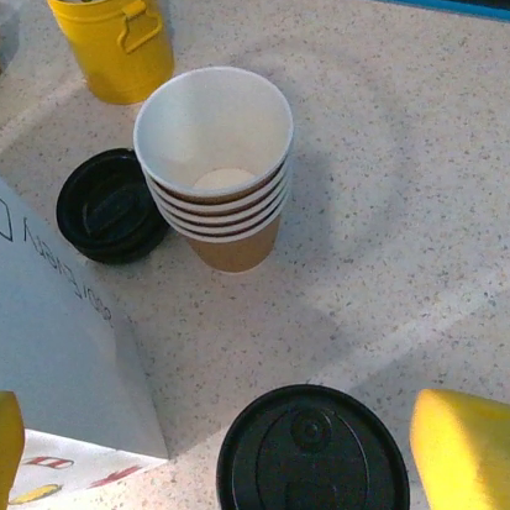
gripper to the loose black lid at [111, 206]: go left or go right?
Left

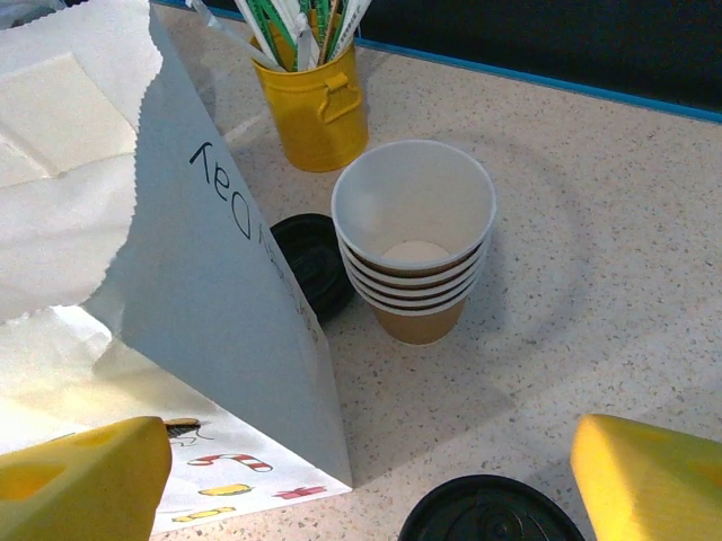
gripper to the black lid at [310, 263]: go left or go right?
Left

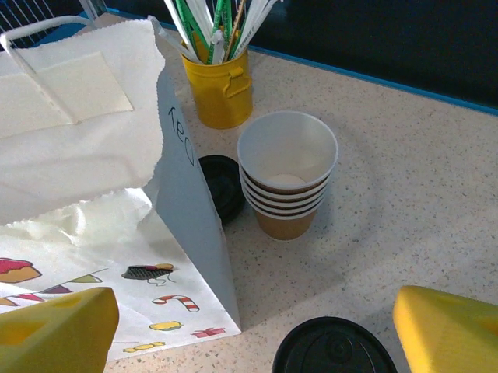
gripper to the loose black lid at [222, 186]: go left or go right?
Left

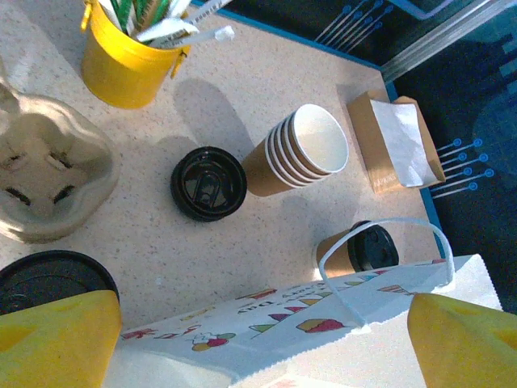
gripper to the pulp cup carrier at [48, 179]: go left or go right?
Left

